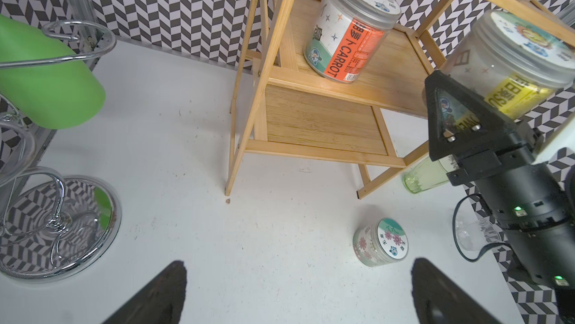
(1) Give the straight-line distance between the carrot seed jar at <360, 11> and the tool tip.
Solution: Around 219 millimeters, I'd say.
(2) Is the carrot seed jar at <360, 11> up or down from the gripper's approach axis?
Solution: Move the gripper up.
